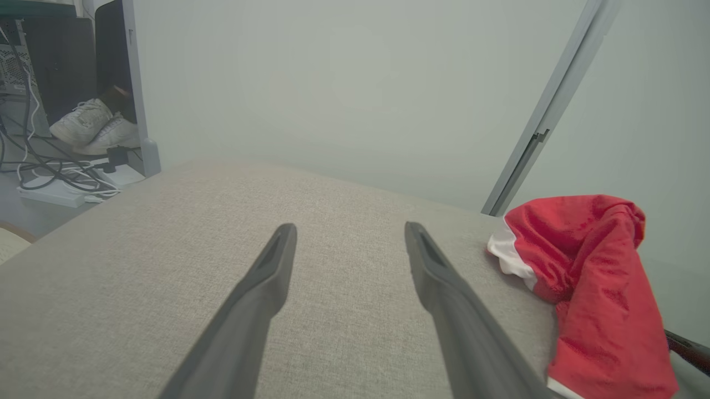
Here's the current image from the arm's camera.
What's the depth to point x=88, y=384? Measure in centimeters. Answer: 15.2 centimeters.
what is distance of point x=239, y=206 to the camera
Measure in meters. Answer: 0.326 meters.
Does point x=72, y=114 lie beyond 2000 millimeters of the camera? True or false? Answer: False.
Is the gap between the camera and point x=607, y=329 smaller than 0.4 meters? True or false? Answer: True.
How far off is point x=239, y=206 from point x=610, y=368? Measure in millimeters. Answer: 375 millimeters.
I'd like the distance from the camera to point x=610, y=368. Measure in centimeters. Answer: 19.2 centimeters.
